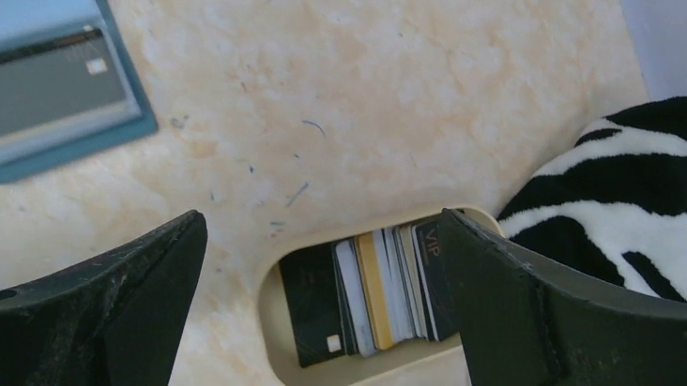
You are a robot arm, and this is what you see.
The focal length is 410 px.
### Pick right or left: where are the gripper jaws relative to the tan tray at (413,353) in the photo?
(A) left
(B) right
(A) left

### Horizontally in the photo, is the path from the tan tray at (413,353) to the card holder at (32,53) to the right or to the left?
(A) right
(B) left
(B) left

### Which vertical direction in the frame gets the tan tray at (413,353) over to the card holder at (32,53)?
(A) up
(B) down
(A) up

